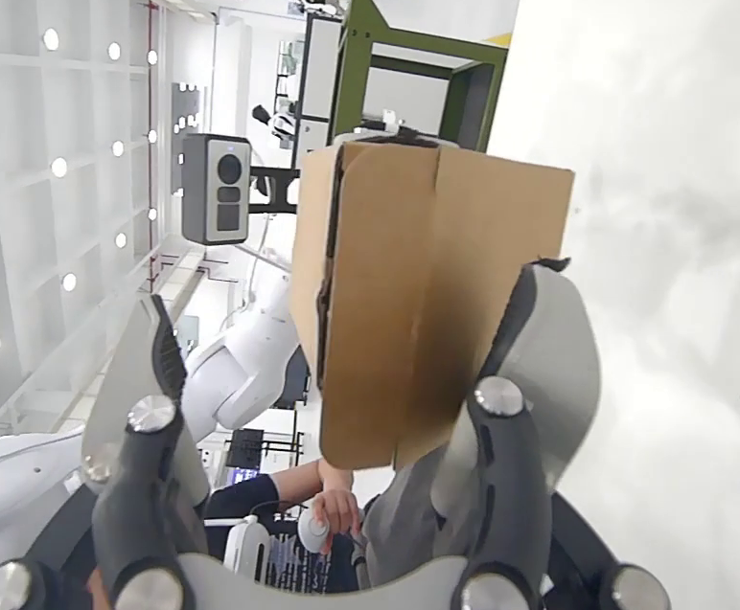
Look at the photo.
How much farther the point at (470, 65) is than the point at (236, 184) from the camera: 68.1 centimetres.
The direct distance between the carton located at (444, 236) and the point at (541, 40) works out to 42.4 centimetres.
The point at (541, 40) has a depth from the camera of 43.9 centimetres.
